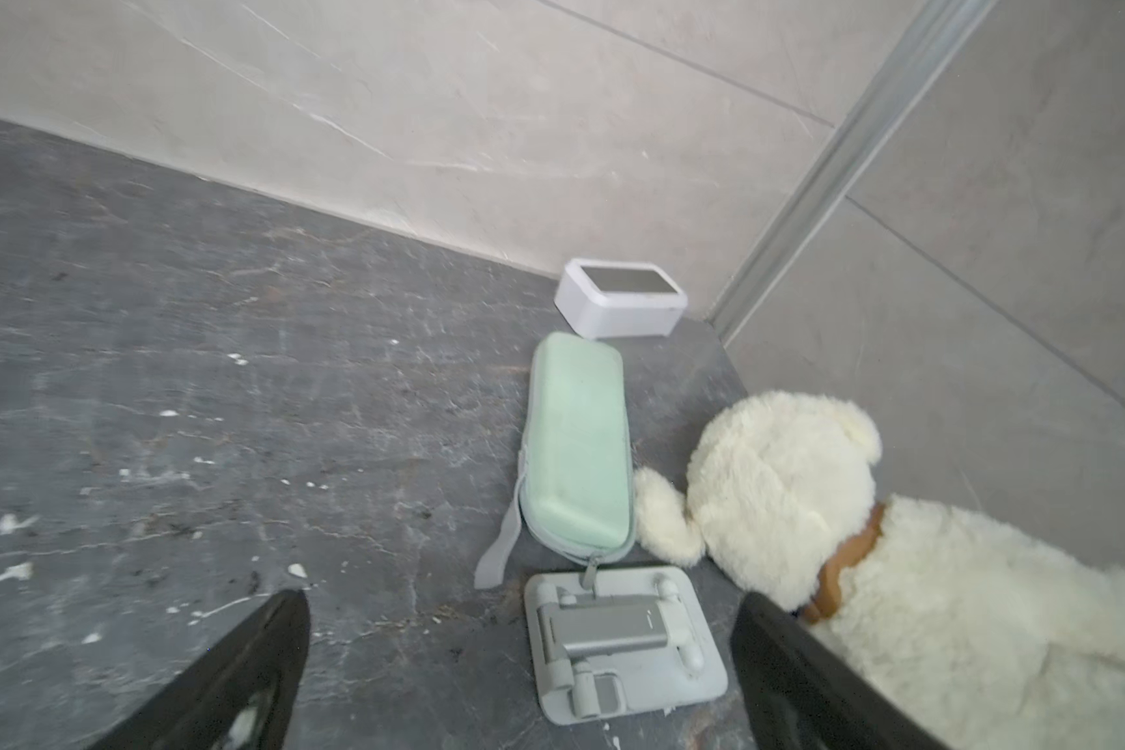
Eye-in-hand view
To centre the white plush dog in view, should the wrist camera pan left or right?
right
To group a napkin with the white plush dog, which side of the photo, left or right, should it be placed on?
right
